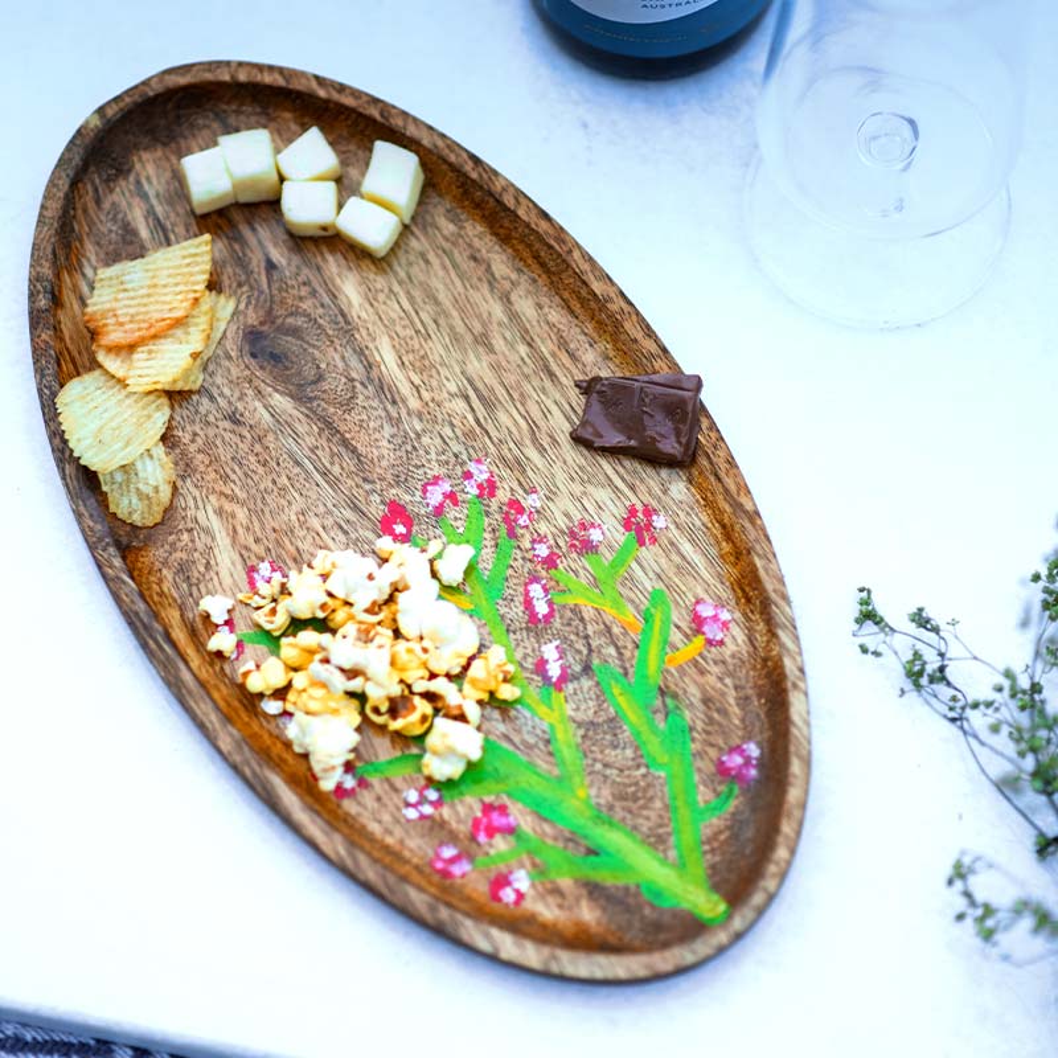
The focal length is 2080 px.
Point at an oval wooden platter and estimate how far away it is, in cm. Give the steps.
Location: (373, 439)
Edges: (135, 89), (730, 942)
Span in pixels = √((730 - 135)² + (942 - 89)²) = 1040 px
True span ≈ 34.3 cm
Depth = focal length × true span / span in pixels = 2080 × 34.3 / 1040 = 68.6 cm
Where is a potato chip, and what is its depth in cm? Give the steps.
Location: (148, 294)
Edges: (91, 331), (212, 250)
Span in pixels = √((212 - 91)² + (331 - 250)²) = 146 px
True span ≈ 4.9 cm
Depth = focal length × true span / span in pixels = 2080 × 4.9 / 146 = 69.8 cm
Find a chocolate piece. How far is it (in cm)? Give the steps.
Location: (642, 415)
Edges: (583, 413), (697, 419)
Span in pixels = √((697 - 583)² + (419 - 413)²) = 114 px
True span ≈ 3.8 cm
Depth = focal length × true span / span in pixels = 2080 × 3.8 / 114 = 69.3 cm
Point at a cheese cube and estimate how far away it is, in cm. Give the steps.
Location: (393, 179)
Edges: (382, 140), (405, 222)
Span in pixels = √((405 - 382)² + (222 - 140)²) = 85 px
True span ≈ 2.9 cm
Depth = focal length × true span / span in pixels = 2080 × 2.9 / 85 = 71.0 cm
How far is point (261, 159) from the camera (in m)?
0.713
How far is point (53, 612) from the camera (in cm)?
68.8
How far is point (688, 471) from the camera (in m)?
0.687
